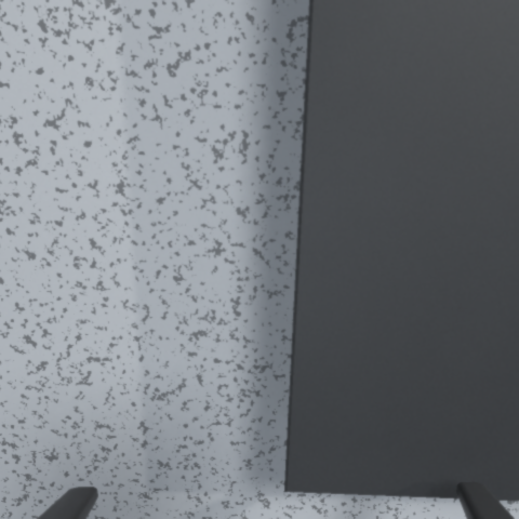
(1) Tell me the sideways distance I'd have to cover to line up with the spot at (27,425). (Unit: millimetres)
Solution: left: 88 mm
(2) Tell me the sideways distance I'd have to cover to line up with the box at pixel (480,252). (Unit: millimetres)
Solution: right: 46 mm
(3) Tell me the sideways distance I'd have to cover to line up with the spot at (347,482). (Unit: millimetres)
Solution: right: 18 mm
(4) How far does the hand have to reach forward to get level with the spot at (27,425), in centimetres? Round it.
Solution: 4 cm
